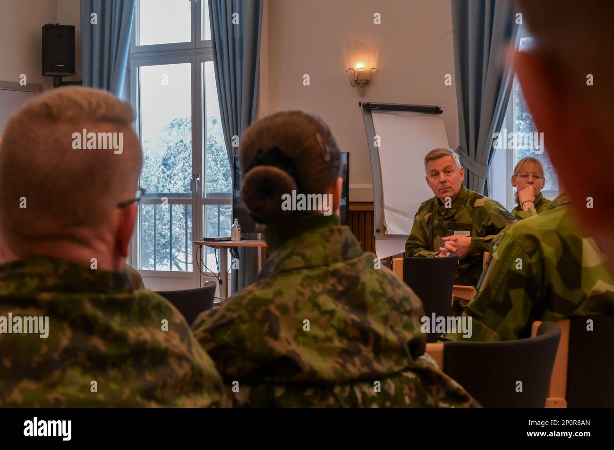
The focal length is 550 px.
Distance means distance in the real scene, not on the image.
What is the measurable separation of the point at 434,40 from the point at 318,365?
5296mm

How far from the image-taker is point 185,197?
269 inches

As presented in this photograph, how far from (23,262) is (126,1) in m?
6.84

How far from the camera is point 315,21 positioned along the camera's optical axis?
6.17 metres

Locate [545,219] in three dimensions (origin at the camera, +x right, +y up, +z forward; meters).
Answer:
(0.60, 0.01, 1.39)

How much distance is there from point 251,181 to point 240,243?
380 cm

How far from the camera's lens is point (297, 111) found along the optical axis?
1.22 metres

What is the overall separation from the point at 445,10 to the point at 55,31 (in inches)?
178

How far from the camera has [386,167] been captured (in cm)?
534

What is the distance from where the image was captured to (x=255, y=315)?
1073mm

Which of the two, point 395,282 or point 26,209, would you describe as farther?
point 395,282

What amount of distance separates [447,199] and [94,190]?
2.95 meters

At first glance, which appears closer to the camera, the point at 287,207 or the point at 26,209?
the point at 26,209

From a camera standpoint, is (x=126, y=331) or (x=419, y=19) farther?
(x=419, y=19)

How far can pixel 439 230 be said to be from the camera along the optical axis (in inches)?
137

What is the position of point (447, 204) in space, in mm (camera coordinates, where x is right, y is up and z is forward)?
(880, 126, 3479)

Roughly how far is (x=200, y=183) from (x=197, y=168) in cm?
18

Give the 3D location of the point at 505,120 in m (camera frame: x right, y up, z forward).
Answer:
(1.99, 1.05, 5.56)

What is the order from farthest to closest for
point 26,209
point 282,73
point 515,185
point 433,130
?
1. point 282,73
2. point 433,130
3. point 515,185
4. point 26,209

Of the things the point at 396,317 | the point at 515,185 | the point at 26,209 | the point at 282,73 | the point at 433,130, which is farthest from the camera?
the point at 282,73

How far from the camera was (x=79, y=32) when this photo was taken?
23.0ft

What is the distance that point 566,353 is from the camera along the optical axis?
1336 millimetres

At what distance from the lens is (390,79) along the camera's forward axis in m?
5.86
